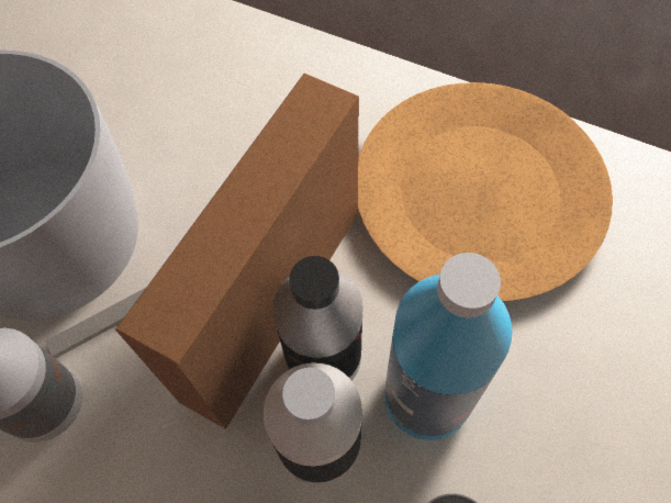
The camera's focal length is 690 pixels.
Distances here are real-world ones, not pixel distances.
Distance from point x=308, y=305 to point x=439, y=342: 8.8 cm
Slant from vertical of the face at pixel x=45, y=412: 0 deg
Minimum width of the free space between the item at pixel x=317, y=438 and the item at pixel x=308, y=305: 0.6 cm
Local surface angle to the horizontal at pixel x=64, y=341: 1 deg
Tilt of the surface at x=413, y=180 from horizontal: 0 deg
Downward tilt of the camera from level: 63 deg
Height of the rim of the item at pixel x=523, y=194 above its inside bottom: 1.4 cm
